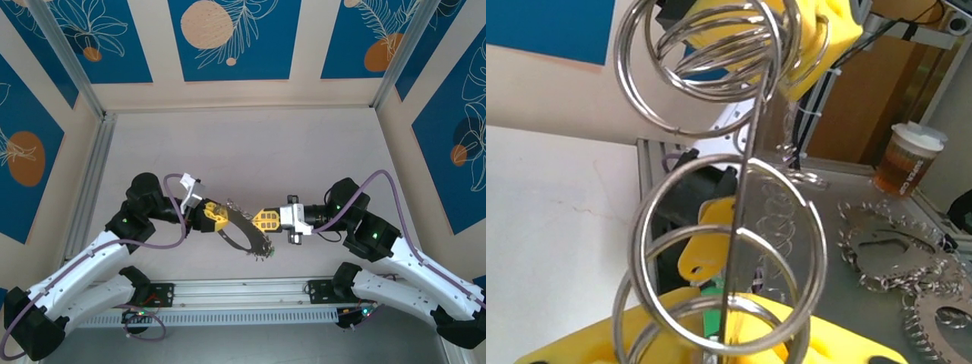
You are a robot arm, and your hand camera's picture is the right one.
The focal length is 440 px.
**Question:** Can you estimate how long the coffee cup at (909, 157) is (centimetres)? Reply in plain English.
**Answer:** Somewhere around 13.4 centimeters.

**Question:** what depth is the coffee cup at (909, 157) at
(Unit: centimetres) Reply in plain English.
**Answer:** The camera is 79.6 centimeters from the coffee cup at (909, 157).

